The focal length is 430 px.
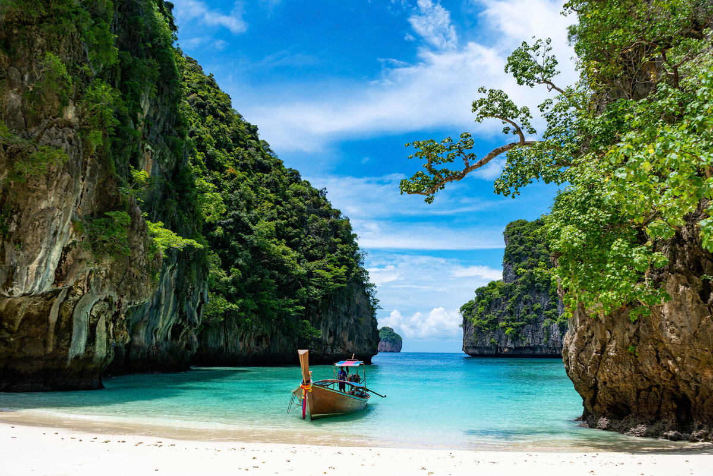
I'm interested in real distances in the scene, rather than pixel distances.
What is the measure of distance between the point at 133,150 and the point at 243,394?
12379mm

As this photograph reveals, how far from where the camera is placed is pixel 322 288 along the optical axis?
1826 inches

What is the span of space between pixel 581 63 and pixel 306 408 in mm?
12154

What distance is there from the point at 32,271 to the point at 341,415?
10.0 metres

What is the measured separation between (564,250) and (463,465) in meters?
4.29

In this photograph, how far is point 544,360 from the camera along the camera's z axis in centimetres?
6825

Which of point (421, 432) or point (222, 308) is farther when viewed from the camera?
point (222, 308)

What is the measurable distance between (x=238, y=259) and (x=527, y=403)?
2595 cm

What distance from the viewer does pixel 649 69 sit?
1054 cm

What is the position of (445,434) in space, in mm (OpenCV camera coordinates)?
(2371, 5199, 11414)

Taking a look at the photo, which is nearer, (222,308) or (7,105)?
(7,105)

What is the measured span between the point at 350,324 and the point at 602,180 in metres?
47.2

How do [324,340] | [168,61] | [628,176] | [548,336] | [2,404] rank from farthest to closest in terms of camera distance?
[548,336] > [324,340] > [168,61] > [2,404] > [628,176]

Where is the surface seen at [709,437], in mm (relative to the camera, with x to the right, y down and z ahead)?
(7168, 4039, 8734)

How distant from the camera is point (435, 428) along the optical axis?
12297mm

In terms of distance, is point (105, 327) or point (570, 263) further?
point (105, 327)

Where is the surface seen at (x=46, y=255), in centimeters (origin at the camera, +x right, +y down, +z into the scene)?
(-887, 51, 1232)

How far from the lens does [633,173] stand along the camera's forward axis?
473cm

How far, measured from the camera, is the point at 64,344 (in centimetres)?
1501

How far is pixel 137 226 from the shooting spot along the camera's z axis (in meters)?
16.3

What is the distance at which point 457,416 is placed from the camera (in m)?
14.8

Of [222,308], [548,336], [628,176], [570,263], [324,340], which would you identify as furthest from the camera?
[548,336]

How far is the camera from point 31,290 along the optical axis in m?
12.2
